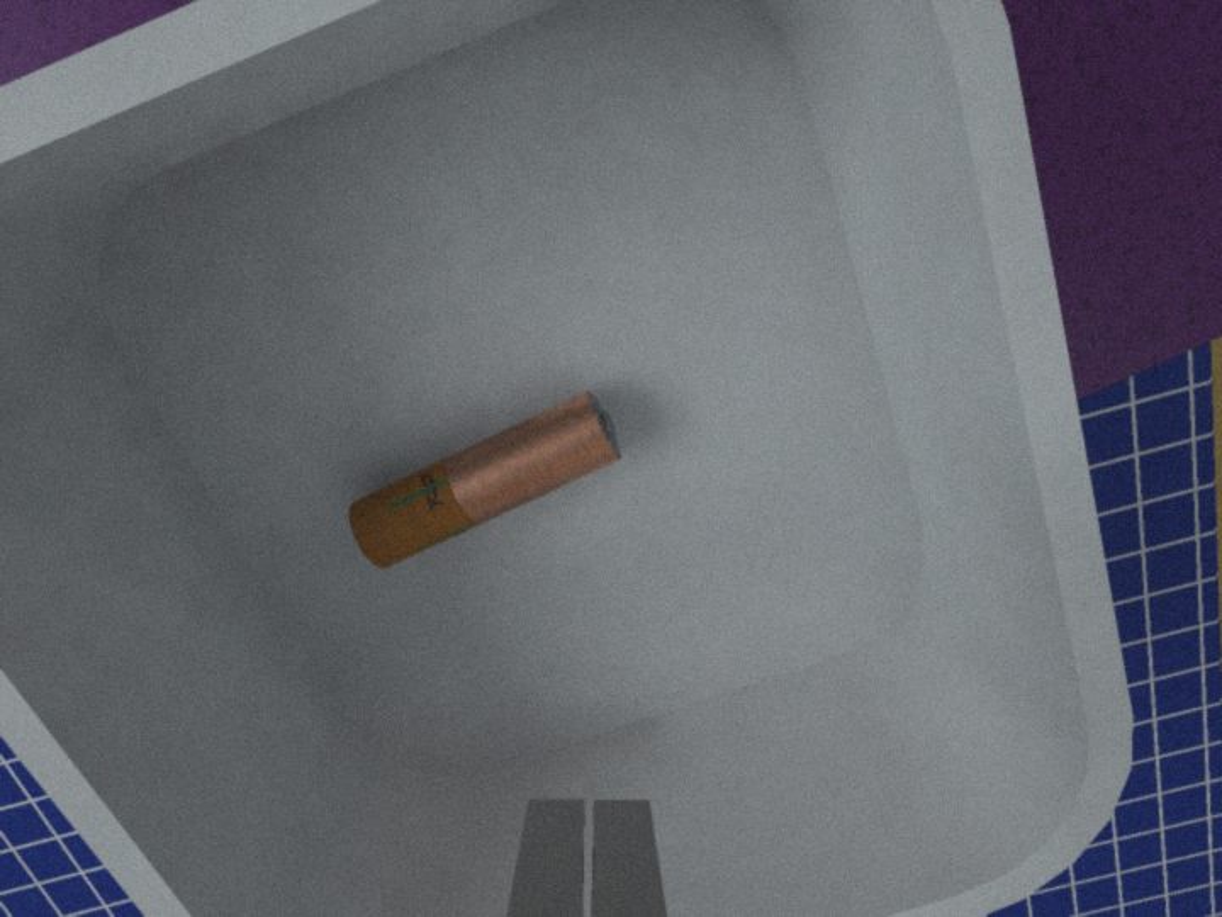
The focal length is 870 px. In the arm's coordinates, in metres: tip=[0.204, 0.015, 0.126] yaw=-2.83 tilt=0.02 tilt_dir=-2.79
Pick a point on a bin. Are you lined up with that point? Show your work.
Bin: pixel (620, 630)
Going straight down, the gripper lands at: (583, 475)
Error right in the image: about 0.011 m
Error up in the image: about -0.051 m
Image right, in the arm's axes = (cos(yaw), sin(yaw)) = (cos(-2.83), sin(-2.83)) = (-0.952, -0.307)
Image up, in the arm's axes = (-sin(yaw), cos(yaw)) = (0.307, -0.952)
Move = error right * image right + error up * image up = 0.011 * (-0.952, -0.307) + (-0.051) * (0.307, -0.952) = (-0.026, 0.045) m
New position = tip + move = (0.204, 0.015) + (-0.026, 0.045) = (0.178, 0.060) m
Distance to move = sqrt((-0.026)^2 + 0.045^2) = 0.052 m
Lined up (within 0.02 m)? 0.052 >= 0.02, so no
